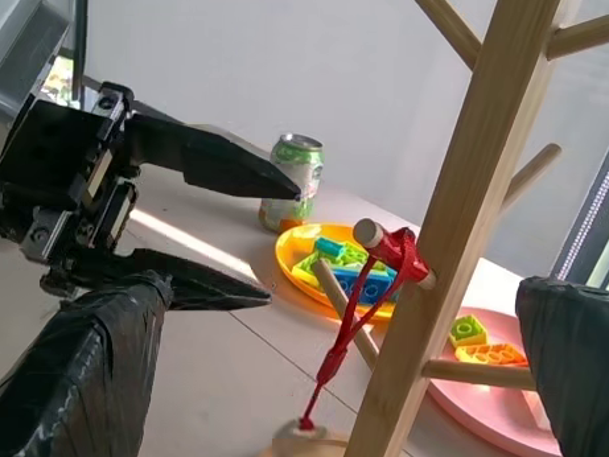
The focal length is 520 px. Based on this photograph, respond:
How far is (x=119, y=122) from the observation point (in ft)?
0.64

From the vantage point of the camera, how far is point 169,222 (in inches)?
24.03

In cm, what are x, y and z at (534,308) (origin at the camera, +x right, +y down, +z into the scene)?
(4.2, 1.5, 9.6)

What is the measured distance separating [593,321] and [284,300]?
1.456 feet

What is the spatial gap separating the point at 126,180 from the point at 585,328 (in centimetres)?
19.1

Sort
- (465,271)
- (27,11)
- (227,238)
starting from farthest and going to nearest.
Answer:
(227,238)
(465,271)
(27,11)

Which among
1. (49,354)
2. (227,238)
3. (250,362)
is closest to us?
(49,354)

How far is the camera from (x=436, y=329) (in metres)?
0.22

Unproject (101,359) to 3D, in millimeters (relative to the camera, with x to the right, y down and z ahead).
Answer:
(-27, 17, 67)

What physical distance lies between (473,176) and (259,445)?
0.23 metres

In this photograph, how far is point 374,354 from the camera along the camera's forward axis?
25.0 cm

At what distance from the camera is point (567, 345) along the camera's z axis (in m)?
0.08

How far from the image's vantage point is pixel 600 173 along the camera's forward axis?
786 mm

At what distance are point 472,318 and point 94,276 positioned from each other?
0.38m

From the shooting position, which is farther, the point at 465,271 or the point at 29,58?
the point at 465,271

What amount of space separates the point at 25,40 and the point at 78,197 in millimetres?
54

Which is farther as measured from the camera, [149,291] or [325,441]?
[325,441]

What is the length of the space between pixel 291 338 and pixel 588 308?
38.8 cm

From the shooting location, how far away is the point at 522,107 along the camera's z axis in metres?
0.18

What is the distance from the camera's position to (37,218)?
0.18 meters

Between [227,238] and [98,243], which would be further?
[227,238]

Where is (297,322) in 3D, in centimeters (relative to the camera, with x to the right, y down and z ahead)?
(-0.6, 8.8, 48.1)

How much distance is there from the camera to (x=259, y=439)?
33.8 cm
